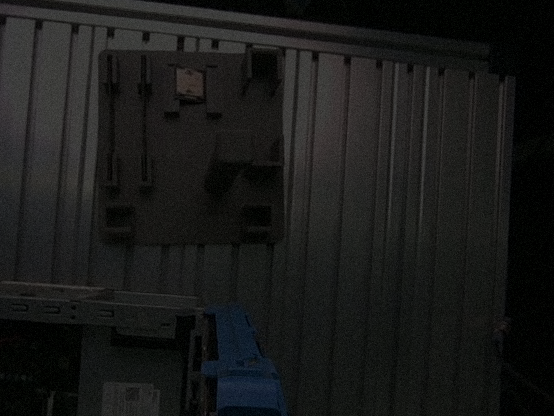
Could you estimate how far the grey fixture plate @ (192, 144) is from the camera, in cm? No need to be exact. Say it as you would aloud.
forty-eight centimetres

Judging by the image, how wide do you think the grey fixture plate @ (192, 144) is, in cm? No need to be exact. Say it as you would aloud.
twenty centimetres

